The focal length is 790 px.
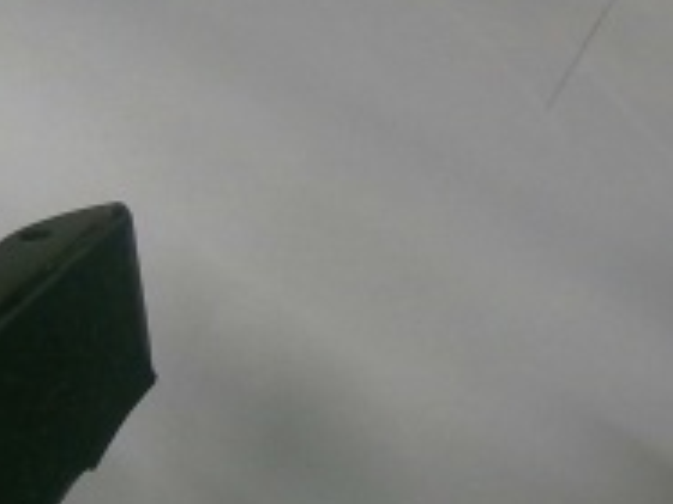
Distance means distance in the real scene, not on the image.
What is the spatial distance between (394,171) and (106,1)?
7.0cm

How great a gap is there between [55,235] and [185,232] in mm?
53

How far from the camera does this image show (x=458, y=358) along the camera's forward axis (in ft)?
0.405

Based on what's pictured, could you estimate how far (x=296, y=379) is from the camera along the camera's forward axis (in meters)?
0.123

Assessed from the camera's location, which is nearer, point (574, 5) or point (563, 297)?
point (563, 297)

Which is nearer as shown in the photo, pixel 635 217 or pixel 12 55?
pixel 635 217

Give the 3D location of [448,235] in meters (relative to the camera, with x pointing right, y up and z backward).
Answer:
(0.020, 0.003, -0.134)

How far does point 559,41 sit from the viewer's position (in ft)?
0.513

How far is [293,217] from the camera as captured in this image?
0.449 feet

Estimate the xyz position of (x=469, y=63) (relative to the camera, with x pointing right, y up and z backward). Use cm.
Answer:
(2.7, 3.8, -15.4)

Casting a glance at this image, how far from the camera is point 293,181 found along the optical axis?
0.461 ft

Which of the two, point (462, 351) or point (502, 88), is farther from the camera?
point (502, 88)

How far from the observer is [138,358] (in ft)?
0.297

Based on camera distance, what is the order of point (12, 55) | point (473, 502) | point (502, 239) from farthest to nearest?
1. point (12, 55)
2. point (502, 239)
3. point (473, 502)

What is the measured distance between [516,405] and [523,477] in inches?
0.43

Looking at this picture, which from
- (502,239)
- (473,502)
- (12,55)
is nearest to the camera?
(473,502)

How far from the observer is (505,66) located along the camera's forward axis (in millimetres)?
153

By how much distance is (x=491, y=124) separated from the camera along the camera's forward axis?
0.146 meters

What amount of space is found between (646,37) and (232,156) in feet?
0.293

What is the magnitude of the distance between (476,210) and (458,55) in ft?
0.121

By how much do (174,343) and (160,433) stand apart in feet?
0.046

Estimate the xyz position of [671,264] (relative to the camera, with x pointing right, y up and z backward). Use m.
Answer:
(0.059, -0.002, -0.130)

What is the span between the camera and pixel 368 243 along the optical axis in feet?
0.440
